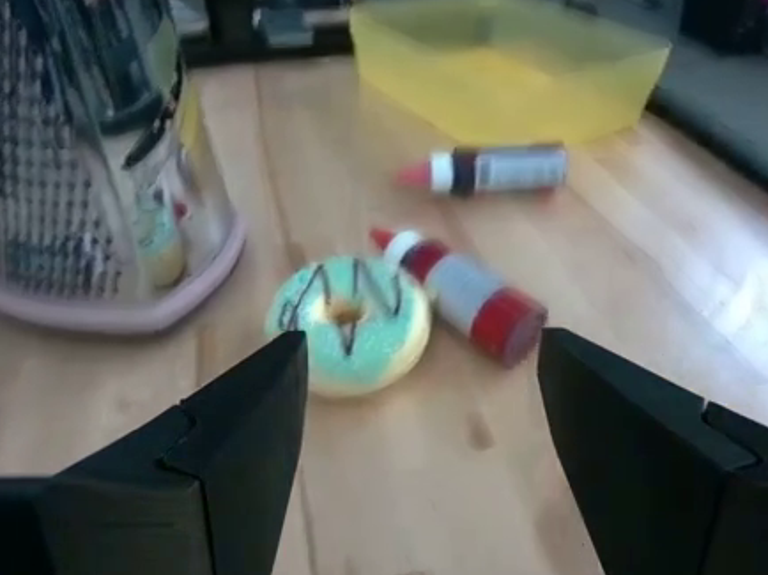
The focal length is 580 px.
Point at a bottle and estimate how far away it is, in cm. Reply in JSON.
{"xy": [469, 170], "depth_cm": 40.5}
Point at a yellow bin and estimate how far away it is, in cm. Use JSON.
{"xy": [517, 71], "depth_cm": 62.3}
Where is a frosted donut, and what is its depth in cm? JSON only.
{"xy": [353, 301], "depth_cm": 29.5}
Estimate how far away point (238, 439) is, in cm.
6.7
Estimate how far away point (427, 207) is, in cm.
41.2
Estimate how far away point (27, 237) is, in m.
0.27
